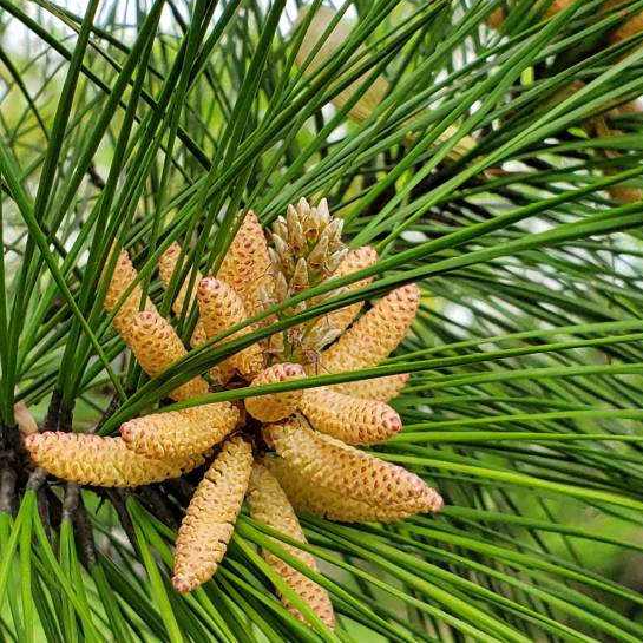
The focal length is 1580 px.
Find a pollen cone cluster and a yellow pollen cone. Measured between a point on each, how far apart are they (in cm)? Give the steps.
Pollen cone cluster: pixel (274, 419), depth ≈ 27.0 cm
Yellow pollen cone: pixel (103, 460), depth ≈ 25.7 cm
Gap in the image plane ≈ 2.8 cm
Depth gap = 27.0 − 25.7 = 1.3 cm
Distance = √(gap in the image plane² + depth gap²) = √(2.8² + 1.3²) = 3.1 cm
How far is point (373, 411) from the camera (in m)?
0.257
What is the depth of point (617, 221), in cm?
21.1
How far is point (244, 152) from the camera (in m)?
0.254
